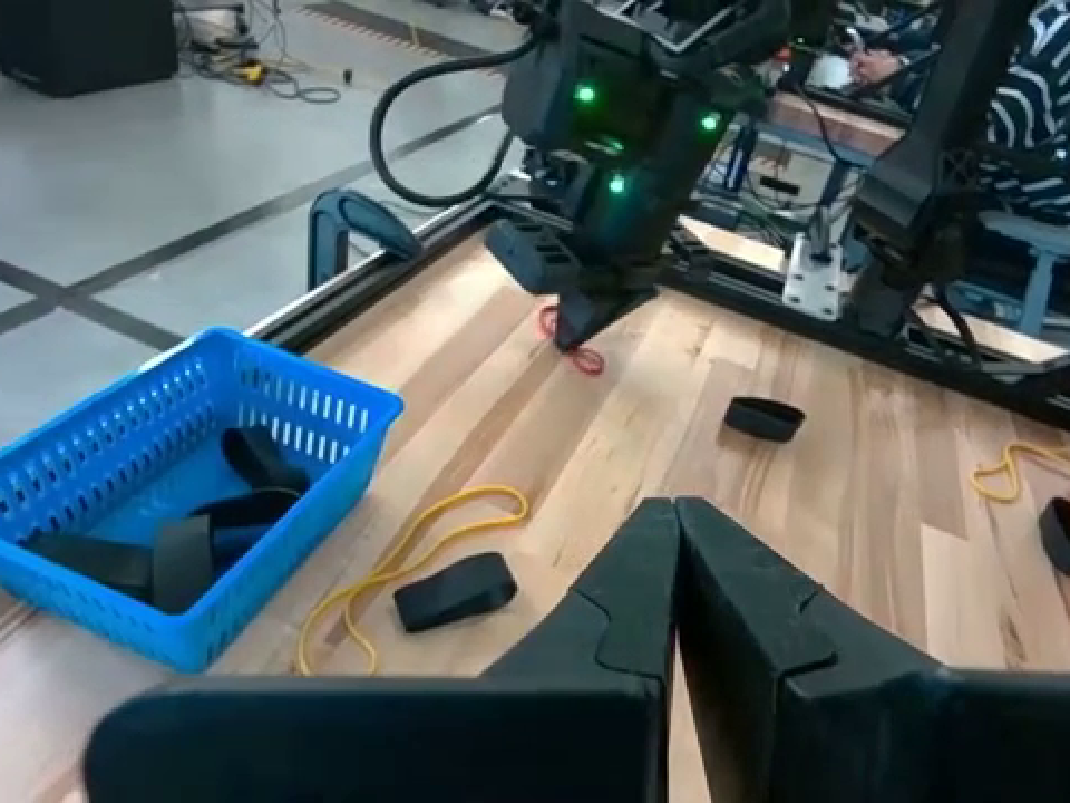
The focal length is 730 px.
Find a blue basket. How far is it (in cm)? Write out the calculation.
Pixel: (110, 471)
Edges: (42, 607), (276, 350)
Size in the image = sqrt((276 - 42)**2 + (607 - 350)**2) = 348 px
Actual size ~ 14.7 cm
Distance = focal length * actual size / size in the image = 730 * 14.7 / 348 = 30.8 cm
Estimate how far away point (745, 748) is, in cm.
6.9
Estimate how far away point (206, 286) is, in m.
2.01
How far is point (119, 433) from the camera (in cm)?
32.4
